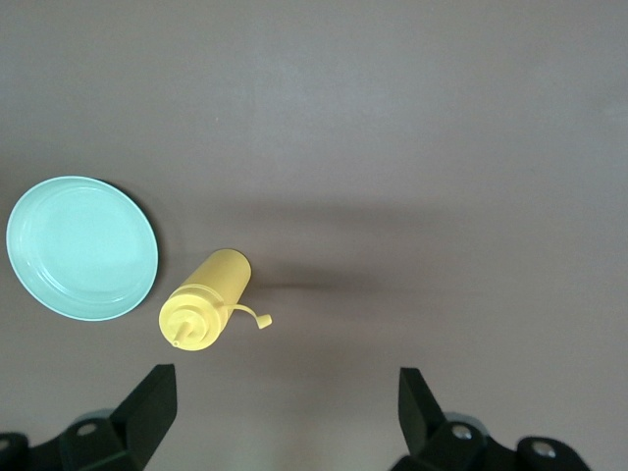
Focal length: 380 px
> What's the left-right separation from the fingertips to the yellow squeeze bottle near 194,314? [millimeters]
Estimate: 103 mm to the left.
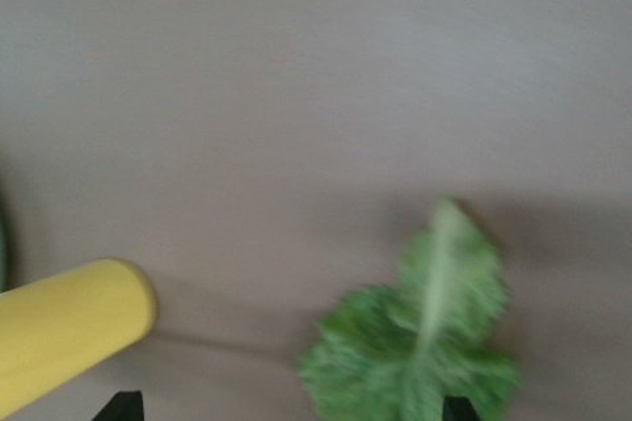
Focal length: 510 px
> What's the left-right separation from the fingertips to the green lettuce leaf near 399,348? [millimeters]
Estimate: 51 mm to the right.
